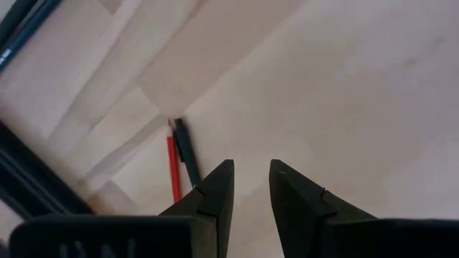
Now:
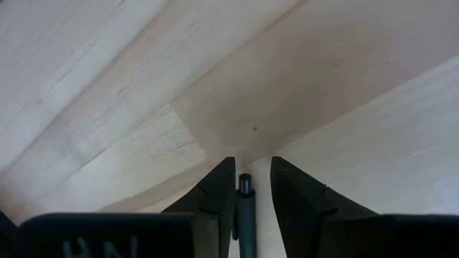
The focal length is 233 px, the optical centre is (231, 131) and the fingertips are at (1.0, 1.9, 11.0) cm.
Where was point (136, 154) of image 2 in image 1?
[121, 115]
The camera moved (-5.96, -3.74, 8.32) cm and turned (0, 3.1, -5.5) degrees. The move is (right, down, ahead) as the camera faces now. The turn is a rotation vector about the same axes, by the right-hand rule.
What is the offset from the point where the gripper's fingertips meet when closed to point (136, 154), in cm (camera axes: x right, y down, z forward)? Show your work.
Match in image 1: (121, 115)
Lens distortion: small
With the camera's turn undone = (121, 115) rotated by (0, -3.1, 5.5) degrees = (107, 103)
Shift in y = 103 − 154 = -51 px
Pixels from centre = 103 − 131 = -28 px
Depth = (focal length × move down − pixels from centre × move ahead) / shift = (233 × (-3.74) − (-28) × 8.32) / (-51) = (-871.42 − (-232.96)) / (-51) = -638.46 / (-51) = 12.5 cm
Right of the camera = (x − centre x) × depth / focal length = (136 − 231) × 12.5 / 233 = -5.1 cm
Down from the camera = (y − centre y) × depth / focal length = (154 − 131) × 12.5 / 233 = 1.2 cm
From the fingertips = (right, down, depth) − fingertips = (-5.1, 1.2, 12.5) − (1.0, 1.9, 11.0) = (-6.1, -0.7, 1.5) cm
If I closed now, would that point be between the fingertips? no
